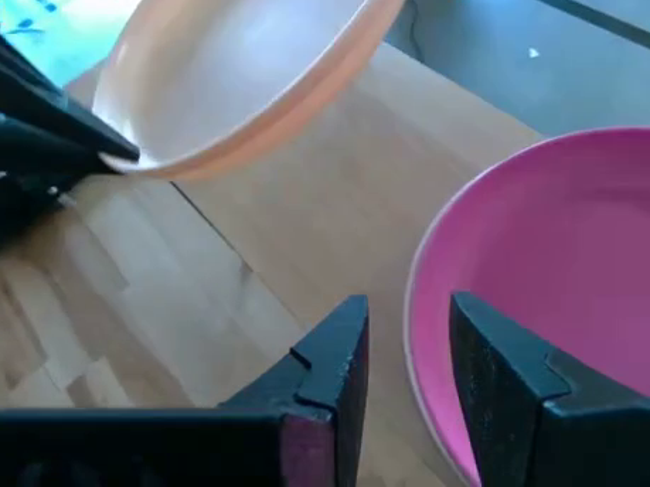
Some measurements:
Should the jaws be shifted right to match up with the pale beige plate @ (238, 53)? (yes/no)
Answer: No.
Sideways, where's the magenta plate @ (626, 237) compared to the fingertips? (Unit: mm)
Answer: Best guess: 122 mm to the right.
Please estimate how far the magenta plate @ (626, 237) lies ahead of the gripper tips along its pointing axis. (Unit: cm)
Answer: 12.0 cm from the fingertips.
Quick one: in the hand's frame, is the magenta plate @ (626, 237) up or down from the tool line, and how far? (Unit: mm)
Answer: You'd move 27 mm down.
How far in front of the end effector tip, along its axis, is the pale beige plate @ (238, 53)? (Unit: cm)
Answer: Roughly 15.2 cm ahead of the tips.
